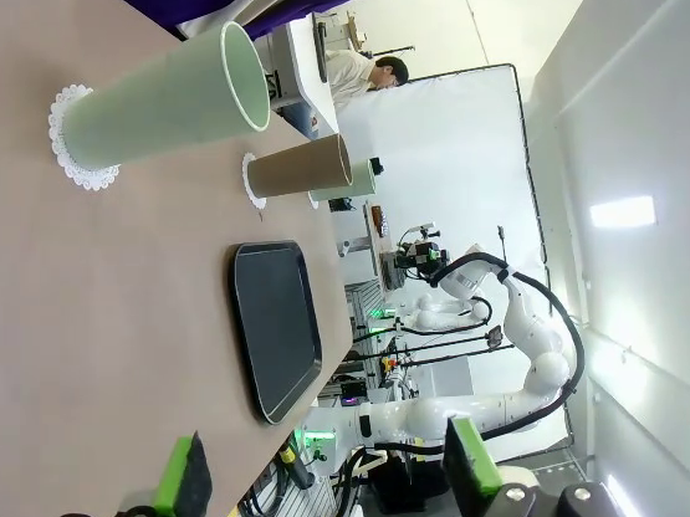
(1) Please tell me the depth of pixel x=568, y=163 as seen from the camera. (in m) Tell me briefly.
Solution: Looking through the camera, pixel x=568, y=163 is about 3.82 m away.
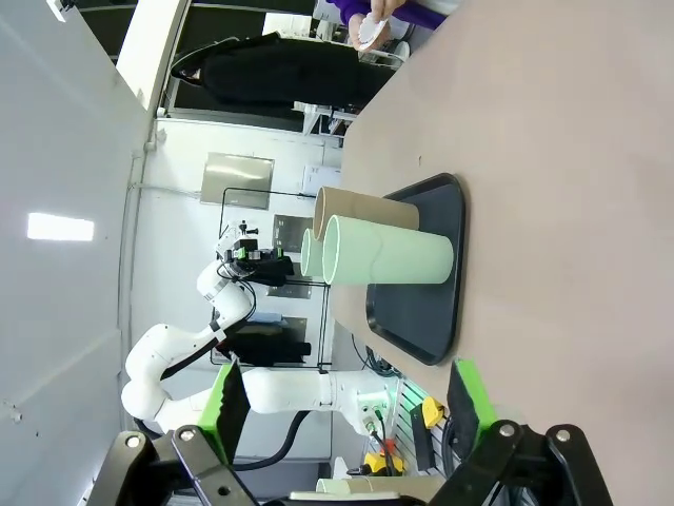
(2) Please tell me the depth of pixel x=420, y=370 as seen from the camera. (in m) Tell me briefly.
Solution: Looking through the camera, pixel x=420, y=370 is about 0.54 m away.
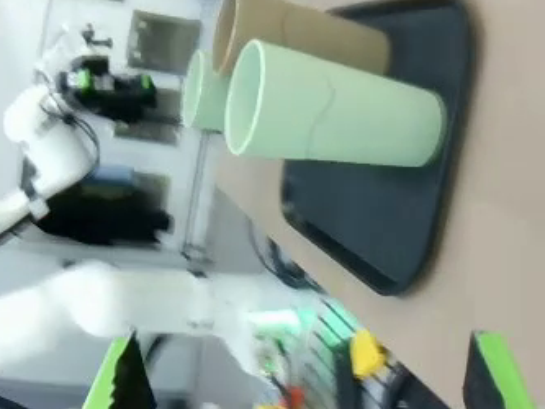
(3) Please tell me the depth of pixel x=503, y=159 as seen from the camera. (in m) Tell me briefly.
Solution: Looking through the camera, pixel x=503, y=159 is about 0.39 m away.
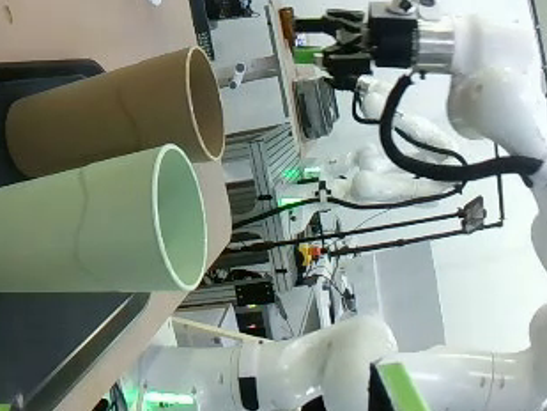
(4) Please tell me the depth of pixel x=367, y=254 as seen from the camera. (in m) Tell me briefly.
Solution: Looking through the camera, pixel x=367, y=254 is about 2.86 m away.
